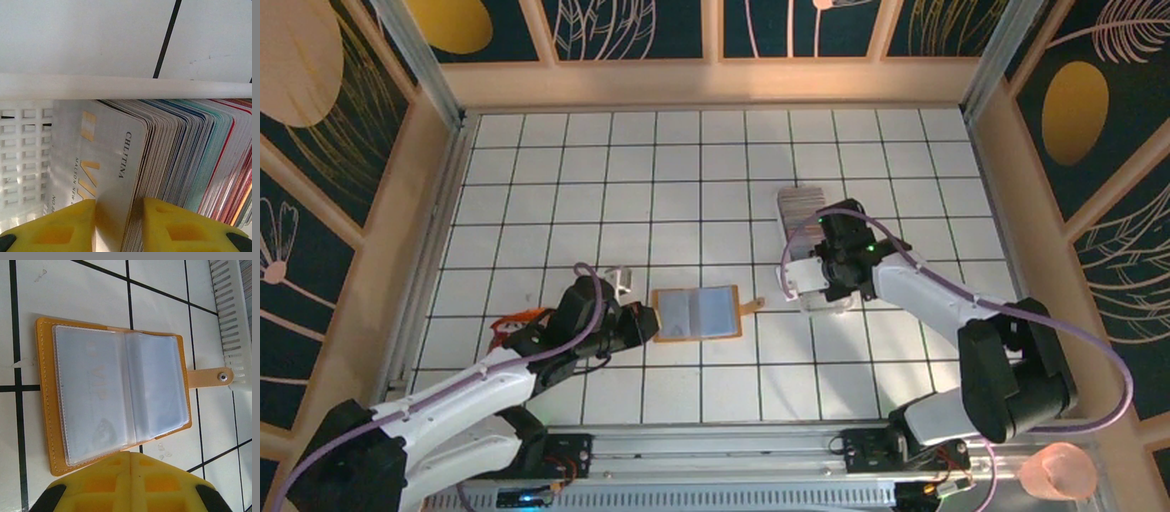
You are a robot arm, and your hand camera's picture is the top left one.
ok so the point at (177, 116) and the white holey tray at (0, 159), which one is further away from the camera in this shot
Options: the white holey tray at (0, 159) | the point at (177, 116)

the white holey tray at (0, 159)

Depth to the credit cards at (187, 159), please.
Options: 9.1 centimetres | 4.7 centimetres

9.1 centimetres

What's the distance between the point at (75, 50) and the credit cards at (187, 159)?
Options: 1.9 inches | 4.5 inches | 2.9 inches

2.9 inches

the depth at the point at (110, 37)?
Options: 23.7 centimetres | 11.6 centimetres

11.6 centimetres

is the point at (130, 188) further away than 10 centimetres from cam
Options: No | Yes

No

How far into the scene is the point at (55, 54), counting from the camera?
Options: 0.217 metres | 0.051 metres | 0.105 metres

0.105 metres

